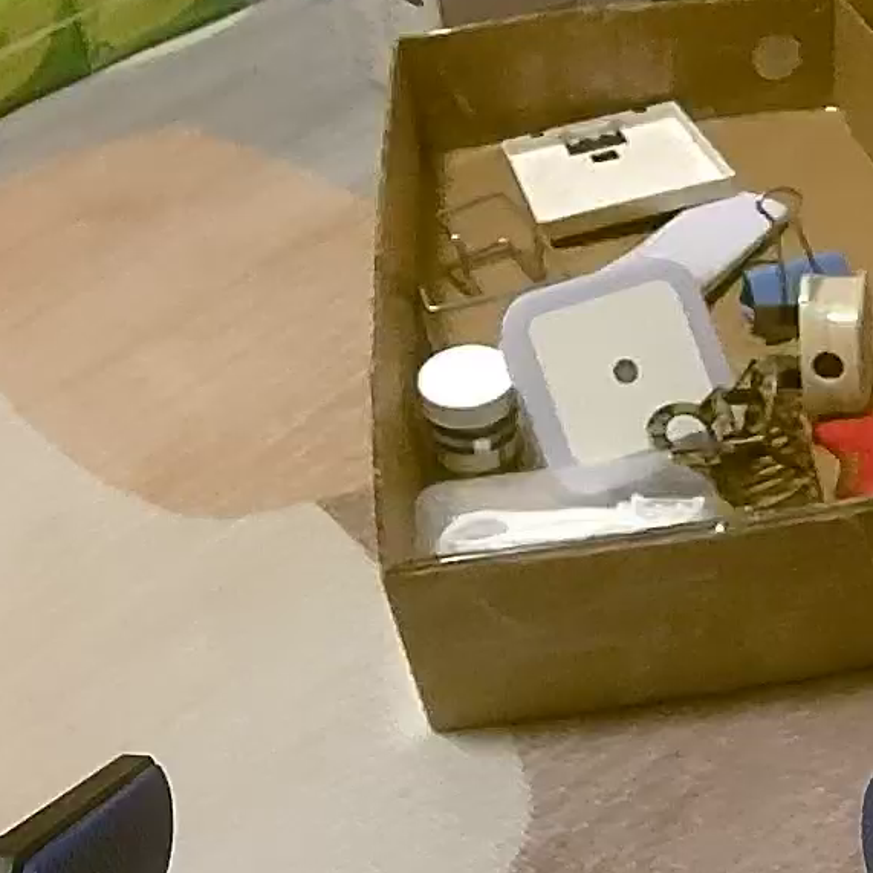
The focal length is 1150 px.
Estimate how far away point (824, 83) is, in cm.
52.6
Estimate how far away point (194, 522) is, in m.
0.378
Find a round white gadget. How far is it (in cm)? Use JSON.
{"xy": [834, 340], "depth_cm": 34.2}
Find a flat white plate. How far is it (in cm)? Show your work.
Pixel: (616, 175)
Edge pixels: (521, 195), (713, 148)
Apparent size = sqrt((713 - 521)^2 + (195 - 148)^2) = 198 px
Physical size: about 9.0 cm
Distance from the camera = focal length * physical size / apparent size = 1150 * 9.0 / 198 = 52.3 cm
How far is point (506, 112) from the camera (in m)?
0.528
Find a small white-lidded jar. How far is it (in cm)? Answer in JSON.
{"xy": [470, 404], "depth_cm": 35.0}
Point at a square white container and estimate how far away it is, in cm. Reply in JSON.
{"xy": [623, 372], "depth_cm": 34.5}
